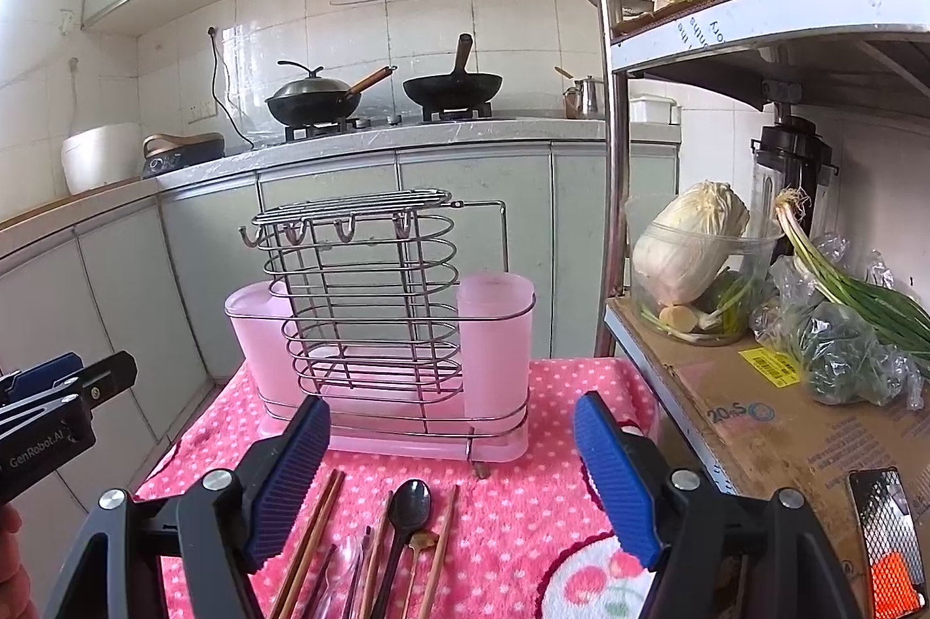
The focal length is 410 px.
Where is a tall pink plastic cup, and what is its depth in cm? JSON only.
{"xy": [496, 349], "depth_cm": 29.8}
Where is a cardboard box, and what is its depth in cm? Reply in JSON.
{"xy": [769, 437], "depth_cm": 27.2}
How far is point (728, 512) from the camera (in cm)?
6.6
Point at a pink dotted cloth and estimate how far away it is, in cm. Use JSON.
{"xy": [536, 576], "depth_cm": 23.7}
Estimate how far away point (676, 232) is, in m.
0.427
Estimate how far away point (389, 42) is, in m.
1.333
